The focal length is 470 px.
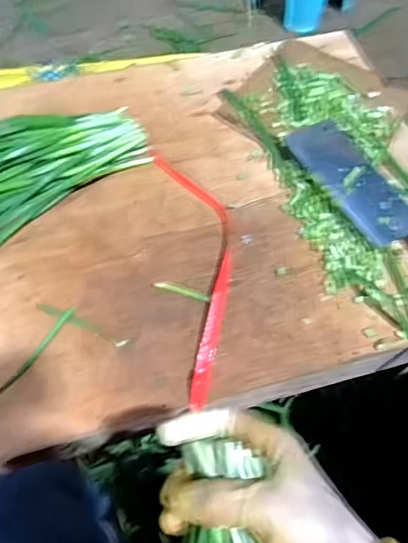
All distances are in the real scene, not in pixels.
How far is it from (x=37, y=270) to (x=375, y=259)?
0.342 m

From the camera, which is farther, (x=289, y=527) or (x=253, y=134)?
(x=253, y=134)

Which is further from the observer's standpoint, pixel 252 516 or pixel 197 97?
pixel 197 97

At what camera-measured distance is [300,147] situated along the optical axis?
0.539 meters

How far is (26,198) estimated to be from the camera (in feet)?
1.630

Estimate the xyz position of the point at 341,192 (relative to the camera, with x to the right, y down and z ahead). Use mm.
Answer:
(148, -85, 507)

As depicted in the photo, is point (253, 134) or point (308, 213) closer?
point (308, 213)

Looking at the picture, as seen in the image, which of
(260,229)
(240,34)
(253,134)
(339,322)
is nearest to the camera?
(339,322)

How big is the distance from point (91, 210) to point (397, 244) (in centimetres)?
32.3

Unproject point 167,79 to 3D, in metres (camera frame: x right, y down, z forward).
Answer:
(-0.048, -0.249, 0.612)

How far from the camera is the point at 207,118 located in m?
0.580

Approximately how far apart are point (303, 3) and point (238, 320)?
3.361 ft

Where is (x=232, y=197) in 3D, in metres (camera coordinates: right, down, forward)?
(0.032, -0.083, 0.528)

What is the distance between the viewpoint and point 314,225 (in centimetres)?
50.1

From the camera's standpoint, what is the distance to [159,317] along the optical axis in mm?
455

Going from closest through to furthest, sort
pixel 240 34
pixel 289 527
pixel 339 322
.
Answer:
pixel 289 527 → pixel 339 322 → pixel 240 34

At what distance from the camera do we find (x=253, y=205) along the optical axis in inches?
20.44

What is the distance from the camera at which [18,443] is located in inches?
15.70

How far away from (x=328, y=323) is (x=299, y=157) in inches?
7.77

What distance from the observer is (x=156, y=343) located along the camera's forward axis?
0.442m

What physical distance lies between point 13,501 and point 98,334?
15.4 centimetres

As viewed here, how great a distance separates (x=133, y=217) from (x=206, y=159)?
116 millimetres

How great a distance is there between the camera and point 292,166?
53.4 cm
